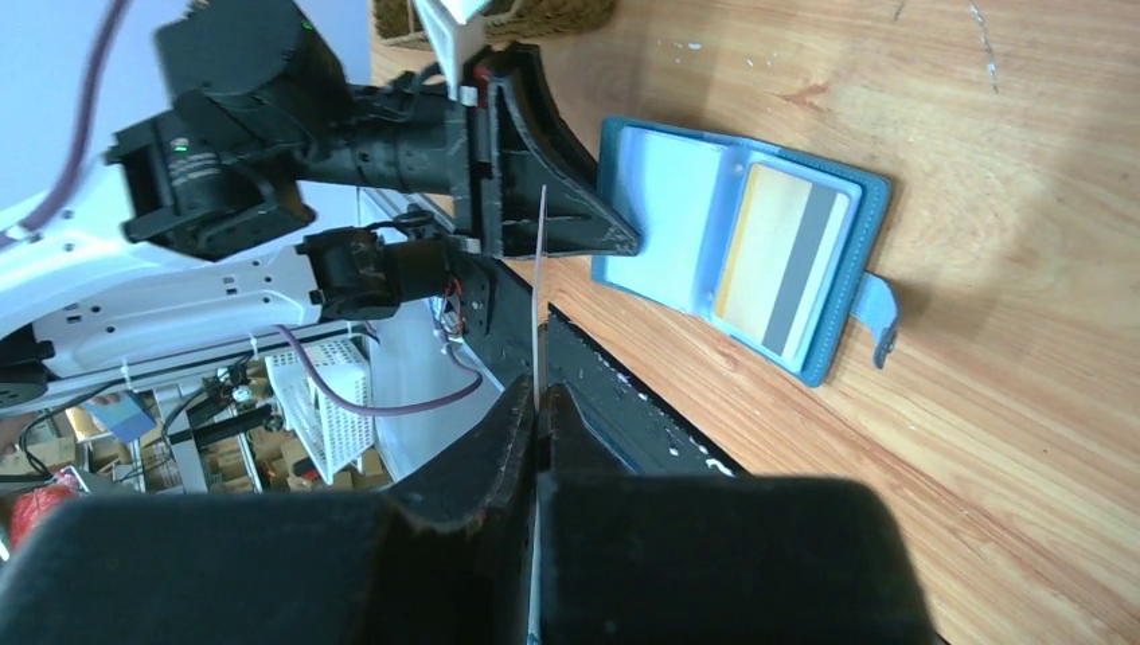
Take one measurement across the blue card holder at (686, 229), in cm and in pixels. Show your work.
Real size ≈ 10.1 cm
Edge pixels: (730, 335), (765, 143)
Apparent size = √((765 − 730)² + (335 − 143)²) = 195 px
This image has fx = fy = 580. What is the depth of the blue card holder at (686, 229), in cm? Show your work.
Depth = focal length × real size / apparent size = 580 × 10.1 / 195 = 30.0 cm
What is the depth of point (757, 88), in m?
0.279
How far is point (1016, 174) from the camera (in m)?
0.203
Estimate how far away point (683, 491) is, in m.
0.034
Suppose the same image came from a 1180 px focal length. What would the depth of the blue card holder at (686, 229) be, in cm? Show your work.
Depth = focal length × real size / apparent size = 1180 × 10.1 / 195 = 61.1 cm
